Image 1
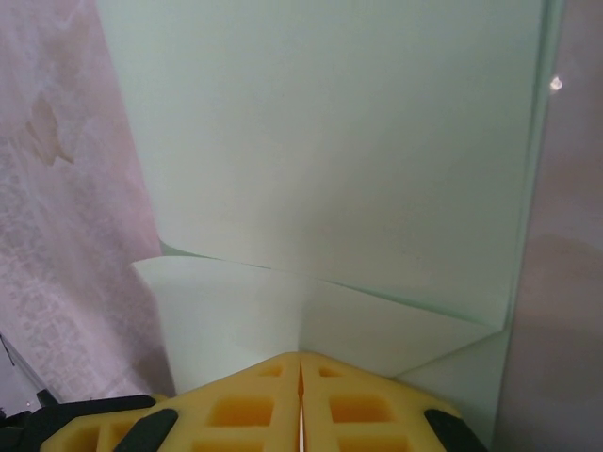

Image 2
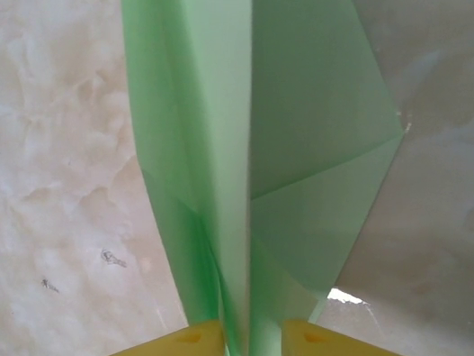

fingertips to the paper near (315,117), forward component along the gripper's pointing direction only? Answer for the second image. About 1.1 in
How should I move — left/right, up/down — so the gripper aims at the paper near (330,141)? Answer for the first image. Right 0.2 in, up 2.3 in
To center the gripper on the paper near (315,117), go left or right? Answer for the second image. Right
